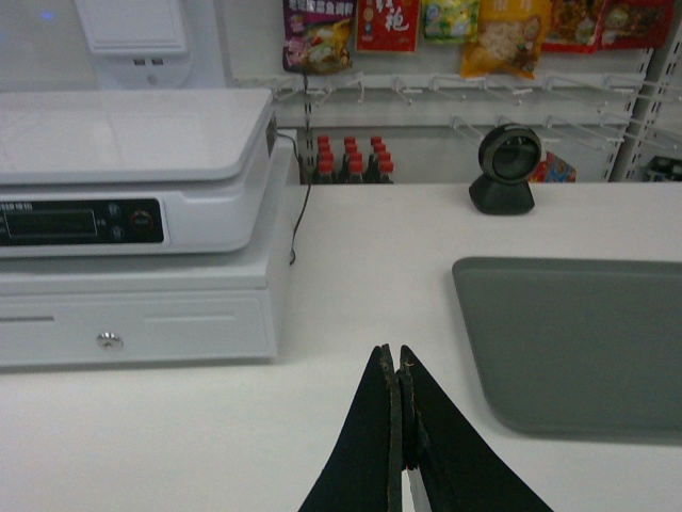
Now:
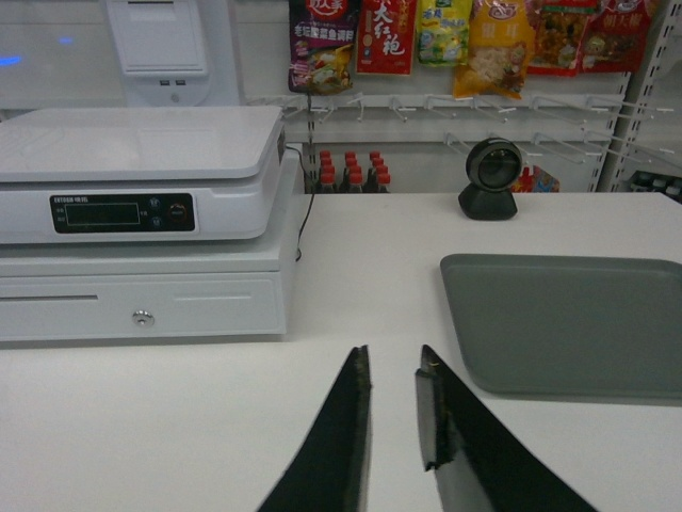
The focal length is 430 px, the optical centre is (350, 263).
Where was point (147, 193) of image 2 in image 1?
[105, 199]
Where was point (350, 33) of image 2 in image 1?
[349, 6]
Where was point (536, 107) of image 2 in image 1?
[550, 87]
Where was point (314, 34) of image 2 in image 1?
[311, 8]
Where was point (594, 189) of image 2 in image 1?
[608, 176]
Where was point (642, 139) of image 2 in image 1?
[661, 121]
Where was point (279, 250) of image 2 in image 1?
[267, 262]
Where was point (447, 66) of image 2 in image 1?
[454, 43]
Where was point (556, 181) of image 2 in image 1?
[572, 169]
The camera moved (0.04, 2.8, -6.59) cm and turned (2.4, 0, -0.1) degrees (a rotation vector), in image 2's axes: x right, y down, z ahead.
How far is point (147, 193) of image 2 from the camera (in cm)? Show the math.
In image 1: (105, 199)
Lens distortion: small
With the camera's turn undone = (105, 199) rotated by (-2.4, 0, 0.1) degrees = (106, 217)
Disparity in x = 106 - 147 = -41 px
Pixels from centre = 106 - 350 = -244 px
Depth = (focal length * move right - pixels from centre * move ahead) / disparity = (430 * 0.04 - (-244) * (-6.59)) / (-41) = (17.2 - 1607.96) / (-41) = -1590.76 / (-41) = 38.8 cm
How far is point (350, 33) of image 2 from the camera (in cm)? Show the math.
In image 1: (349, 6)
Lens distortion: small
With the camera's turn undone = (349, 6) rotated by (-2.4, 0, 0.1) degrees = (349, 30)
Disparity in y = 30 - 33 = -3 px, too small to triangulate
Depth ≈ 105.8 cm
